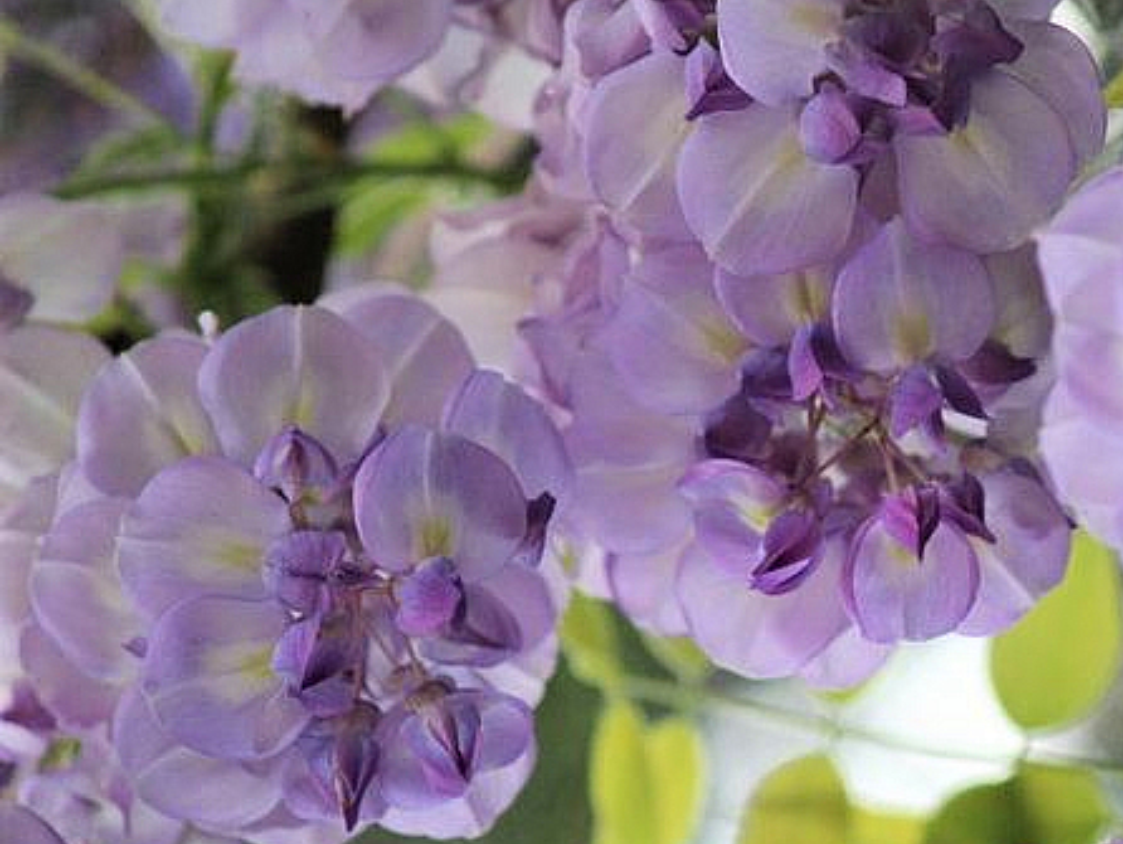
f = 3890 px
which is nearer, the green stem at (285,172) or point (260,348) Point (260,348).
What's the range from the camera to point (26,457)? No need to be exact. 22 in.
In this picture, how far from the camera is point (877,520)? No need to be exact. 20 in.
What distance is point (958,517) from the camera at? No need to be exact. 20 in.
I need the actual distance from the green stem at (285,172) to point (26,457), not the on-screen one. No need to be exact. 6 in.
